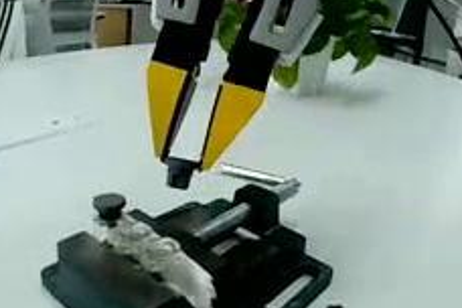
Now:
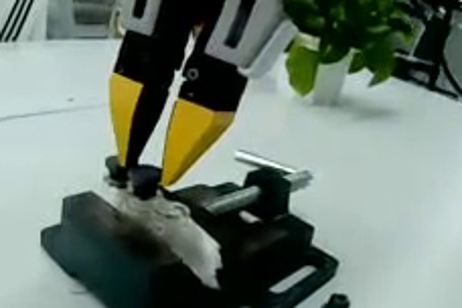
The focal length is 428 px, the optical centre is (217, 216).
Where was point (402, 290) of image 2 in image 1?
[398, 290]
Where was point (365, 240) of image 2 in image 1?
[359, 237]
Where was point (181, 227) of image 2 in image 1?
[173, 261]
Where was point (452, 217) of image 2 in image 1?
[446, 203]
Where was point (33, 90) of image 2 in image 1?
[18, 115]
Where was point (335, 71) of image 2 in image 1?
[317, 61]
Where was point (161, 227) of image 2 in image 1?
[154, 264]
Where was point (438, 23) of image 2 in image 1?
out of view
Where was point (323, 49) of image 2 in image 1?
hidden
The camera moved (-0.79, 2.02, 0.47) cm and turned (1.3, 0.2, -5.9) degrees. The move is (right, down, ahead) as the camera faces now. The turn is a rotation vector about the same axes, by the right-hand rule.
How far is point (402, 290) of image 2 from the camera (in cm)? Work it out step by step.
Same point in image 1: (398, 290)
Lens distortion: too large to triangulate
Depth by eye ≈ 28.4 cm
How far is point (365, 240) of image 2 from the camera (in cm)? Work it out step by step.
Same point in image 1: (359, 237)
Lens distortion: too large to triangulate
Depth by eye ≈ 34.4 cm
